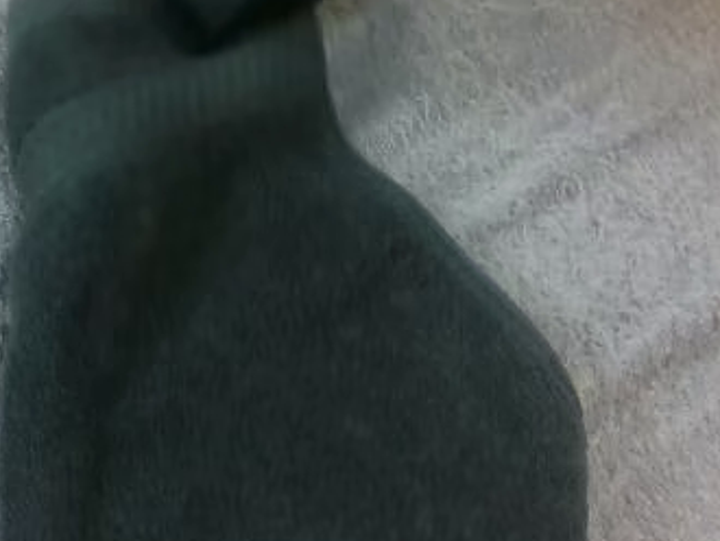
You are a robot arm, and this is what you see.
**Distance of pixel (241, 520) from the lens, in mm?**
386

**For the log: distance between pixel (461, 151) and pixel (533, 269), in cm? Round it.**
5

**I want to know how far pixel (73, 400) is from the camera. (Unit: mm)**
378

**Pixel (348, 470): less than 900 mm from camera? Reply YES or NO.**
YES

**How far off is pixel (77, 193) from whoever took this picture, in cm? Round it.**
39

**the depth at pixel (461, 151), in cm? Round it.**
44

